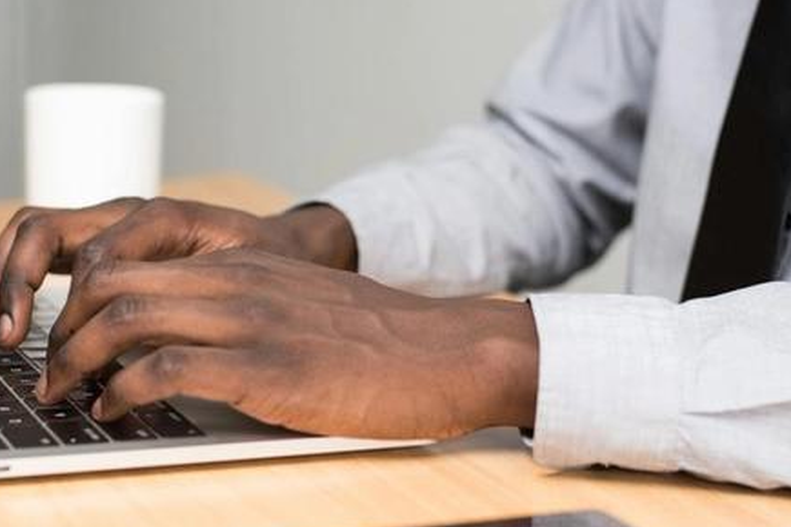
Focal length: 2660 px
how far is it the shirt cuff at (610, 382) to the white mug at (91, 142)
[A] 165 mm
[B] 491 mm
[C] 285 mm
-> B
how far is it point (30, 418) to point (282, 497)
[A] 154 mm
[B] 105 mm
-> B
how far is it point (659, 271) to point (150, 278)
[A] 929 mm
[B] 1819 mm
[C] 3561 mm
[D] 475 mm
-> D
The shirt cuff at (610, 382) and the white mug: which of them is farther from the lens?
[A] the shirt cuff
[B] the white mug
-> B
What's the camera depth reading for point (150, 278)?
[A] 1940 mm
[B] 1003 mm
-> B
How far is point (282, 497) from where the picture was taken?
[A] 623 mm
[B] 400 mm
[C] 969 mm
[D] 1508 mm
-> C
Point (30, 418) — depth?
[A] 1914 mm
[B] 3655 mm
[C] 1002 mm
-> C
point (659, 271) further than 3000 mm from cam
[A] No
[B] Yes
-> A
